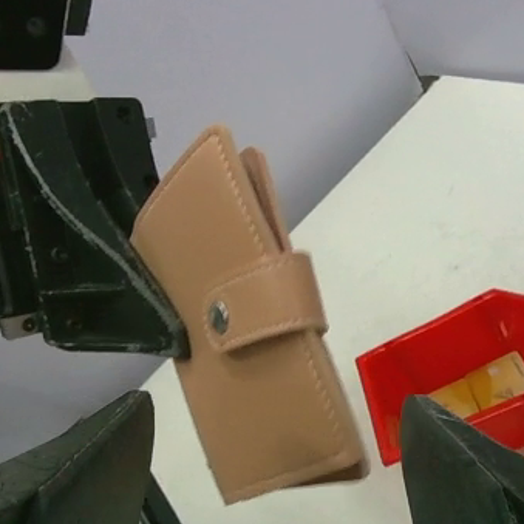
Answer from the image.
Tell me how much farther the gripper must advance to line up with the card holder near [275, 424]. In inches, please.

0.7 inches

